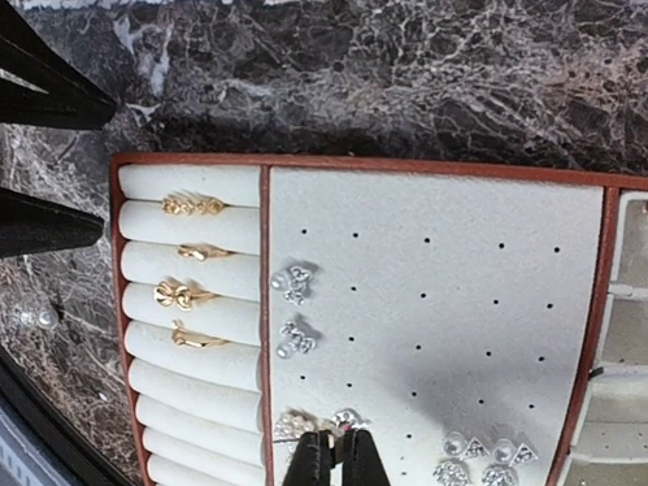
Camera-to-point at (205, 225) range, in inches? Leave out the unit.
5.2
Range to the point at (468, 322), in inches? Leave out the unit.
4.3
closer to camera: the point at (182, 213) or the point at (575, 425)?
point at (575, 425)
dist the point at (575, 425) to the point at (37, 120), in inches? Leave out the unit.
8.1
